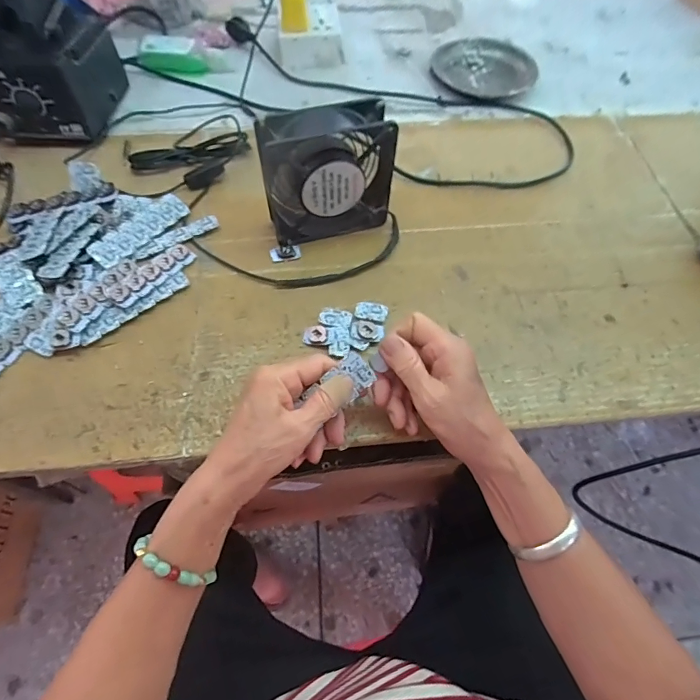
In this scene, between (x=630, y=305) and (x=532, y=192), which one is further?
(x=532, y=192)

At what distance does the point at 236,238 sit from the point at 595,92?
1.819 ft

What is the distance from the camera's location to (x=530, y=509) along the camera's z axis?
1.025 feet

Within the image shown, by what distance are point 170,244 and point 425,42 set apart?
51.9 centimetres

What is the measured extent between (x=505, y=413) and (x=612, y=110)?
1.605ft

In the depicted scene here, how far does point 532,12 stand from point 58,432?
89.7 centimetres

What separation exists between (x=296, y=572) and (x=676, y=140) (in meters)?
1.019

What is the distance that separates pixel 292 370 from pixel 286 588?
2.686 ft

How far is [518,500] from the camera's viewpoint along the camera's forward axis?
315mm

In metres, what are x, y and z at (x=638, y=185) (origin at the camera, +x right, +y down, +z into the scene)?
(0.338, -0.193, 0.504)

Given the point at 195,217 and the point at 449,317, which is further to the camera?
the point at 195,217

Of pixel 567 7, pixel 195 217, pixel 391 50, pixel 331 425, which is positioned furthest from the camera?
pixel 567 7

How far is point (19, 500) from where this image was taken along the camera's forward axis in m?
0.947

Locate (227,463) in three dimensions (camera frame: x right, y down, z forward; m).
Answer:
(-0.079, 0.073, 0.276)

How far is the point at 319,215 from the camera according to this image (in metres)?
0.427

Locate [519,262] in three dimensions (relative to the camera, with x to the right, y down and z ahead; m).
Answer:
(0.177, -0.091, 0.449)

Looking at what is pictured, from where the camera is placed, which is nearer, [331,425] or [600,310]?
[331,425]

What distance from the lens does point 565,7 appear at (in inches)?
28.27

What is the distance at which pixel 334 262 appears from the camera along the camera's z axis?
0.436 meters

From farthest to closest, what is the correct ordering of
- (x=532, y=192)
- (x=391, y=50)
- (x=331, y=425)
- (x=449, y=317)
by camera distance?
1. (x=391, y=50)
2. (x=532, y=192)
3. (x=449, y=317)
4. (x=331, y=425)

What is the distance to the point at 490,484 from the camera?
12.88 inches

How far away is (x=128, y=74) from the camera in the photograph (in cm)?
58.2

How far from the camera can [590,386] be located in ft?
1.262
